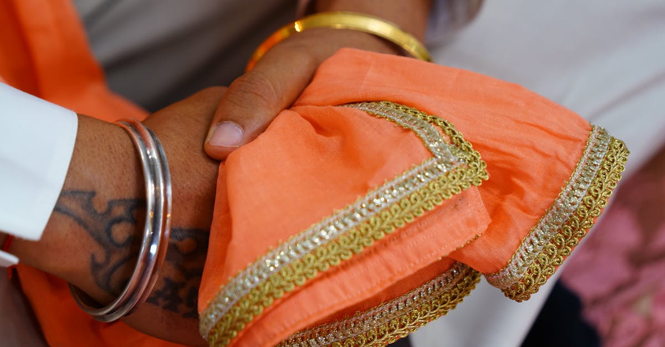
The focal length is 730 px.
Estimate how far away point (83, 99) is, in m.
0.35
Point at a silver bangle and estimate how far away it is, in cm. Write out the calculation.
Position in the image: (151, 231)
Edge pixels: (119, 318), (159, 141)
Apparent size = sqrt((159 - 119)^2 + (318 - 141)^2) = 181 px
Actual size: about 5.5 cm
Depth = focal length * actual size / apparent size = 730 * 5.5 / 181 = 22.2 cm
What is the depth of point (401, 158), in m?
0.21
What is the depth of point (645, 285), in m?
0.30
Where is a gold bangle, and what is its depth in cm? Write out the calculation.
Position in the image: (345, 24)
Edge pixels: (268, 37), (423, 45)
Apparent size = sqrt((423 - 268)^2 + (45 - 37)^2) = 155 px
Actual size: about 6.8 cm
Depth = focal length * actual size / apparent size = 730 * 6.8 / 155 = 32.0 cm
